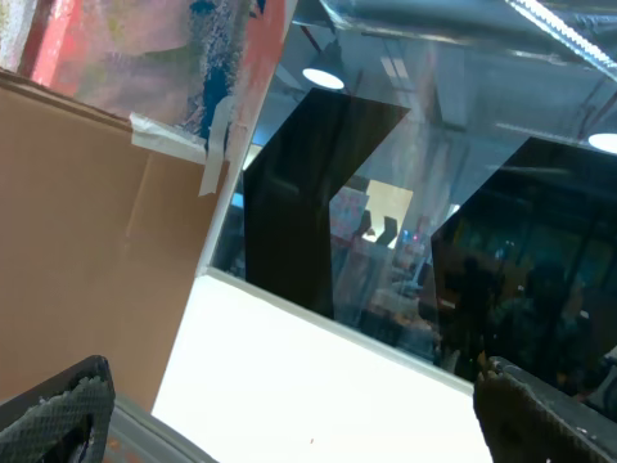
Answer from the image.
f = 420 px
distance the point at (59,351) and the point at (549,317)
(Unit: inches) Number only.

30.4

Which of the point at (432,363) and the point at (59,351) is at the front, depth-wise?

point at (59,351)

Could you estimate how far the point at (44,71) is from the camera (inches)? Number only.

18.6

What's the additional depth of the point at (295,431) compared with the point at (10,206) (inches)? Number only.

12.1

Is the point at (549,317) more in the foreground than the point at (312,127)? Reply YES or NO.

YES

